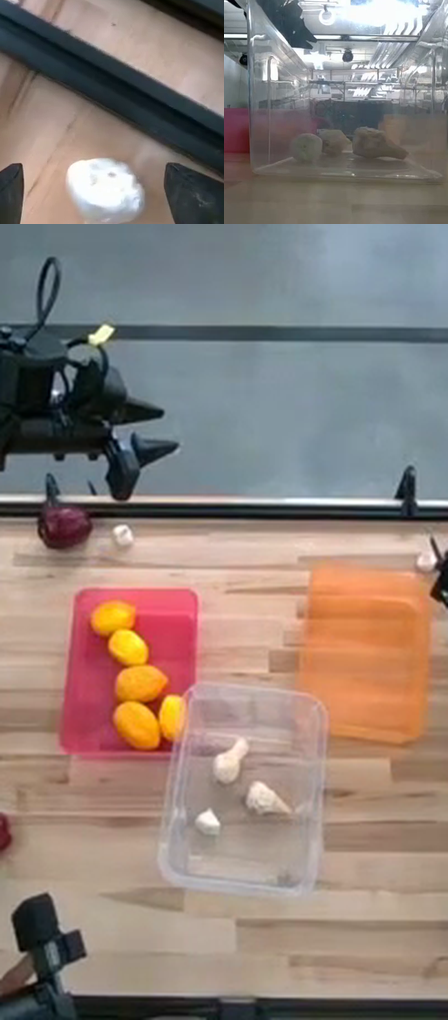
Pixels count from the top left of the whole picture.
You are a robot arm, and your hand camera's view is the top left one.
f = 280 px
[request] What's the garlic bulb at pixel (105, 193)'s width?
1) 3.0 centimeters
2) 12.7 centimeters
3) 6.2 centimeters
[reply] 1)
[request] Depth reading at the garlic bulb at pixel (105, 193)?
1) 8.1 centimeters
2) 11.9 centimeters
[reply] 2)
